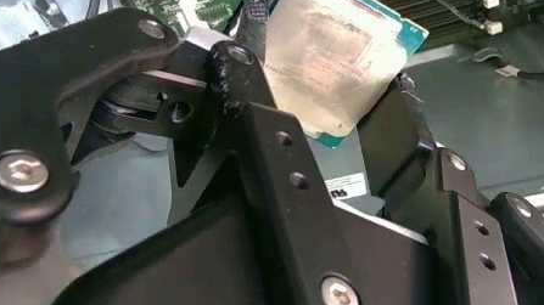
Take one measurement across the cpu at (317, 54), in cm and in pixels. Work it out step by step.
Actual span ≈ 4.1 cm
Opposite edges: (266, 24), (383, 92)
Span in the image = √((383 - 266)² + (92 - 24)²) = 135 px
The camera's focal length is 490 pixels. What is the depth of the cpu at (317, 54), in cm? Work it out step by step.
Distance = focal length × actual span / span in the image = 490 × 4.1 / 135 = 14.9 cm
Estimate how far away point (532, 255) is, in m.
0.100
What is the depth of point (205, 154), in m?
0.100
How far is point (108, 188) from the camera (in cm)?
33.2
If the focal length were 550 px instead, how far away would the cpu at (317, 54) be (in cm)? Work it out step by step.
Distance = focal length × actual span / span in the image = 550 × 4.1 / 135 = 16.7 cm
